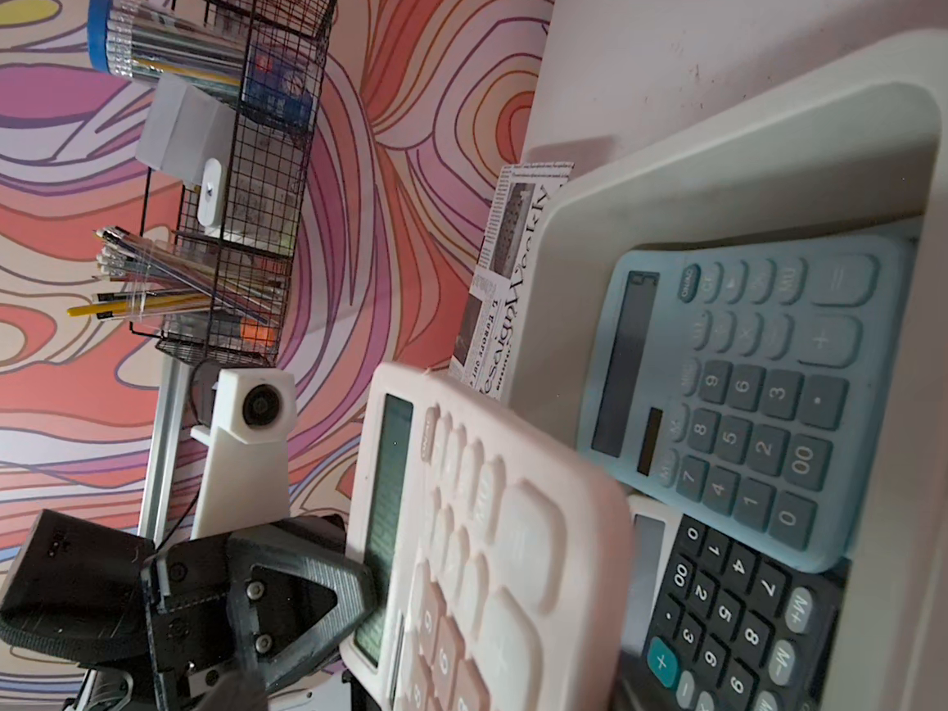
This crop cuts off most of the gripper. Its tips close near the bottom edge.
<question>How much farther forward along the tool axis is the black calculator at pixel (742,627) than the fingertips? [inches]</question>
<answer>Approx. 4.4 in.</answer>
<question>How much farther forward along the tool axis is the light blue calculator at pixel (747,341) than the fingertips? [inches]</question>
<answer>Approx. 6.5 in.</answer>
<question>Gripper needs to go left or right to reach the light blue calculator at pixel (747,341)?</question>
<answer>Right.</answer>
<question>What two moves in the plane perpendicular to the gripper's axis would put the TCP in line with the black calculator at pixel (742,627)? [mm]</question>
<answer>Right 129 mm and down 106 mm.</answer>
